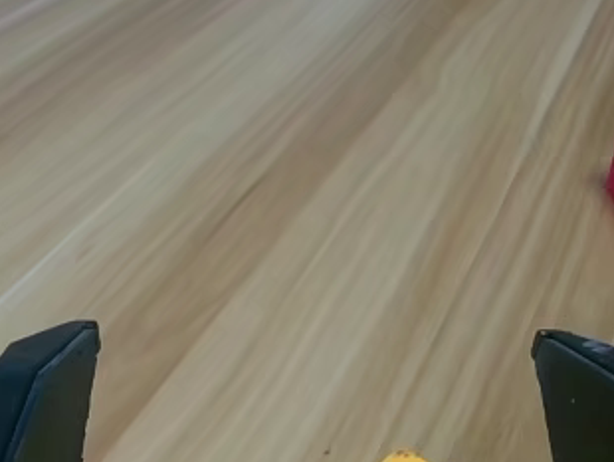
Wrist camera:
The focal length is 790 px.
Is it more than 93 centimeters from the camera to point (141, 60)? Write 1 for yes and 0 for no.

0

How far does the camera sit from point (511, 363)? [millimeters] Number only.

281

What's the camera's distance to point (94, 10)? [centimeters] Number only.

59.5

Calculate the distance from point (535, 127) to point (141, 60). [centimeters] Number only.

25.0

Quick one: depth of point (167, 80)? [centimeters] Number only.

48.7

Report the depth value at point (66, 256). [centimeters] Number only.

34.6

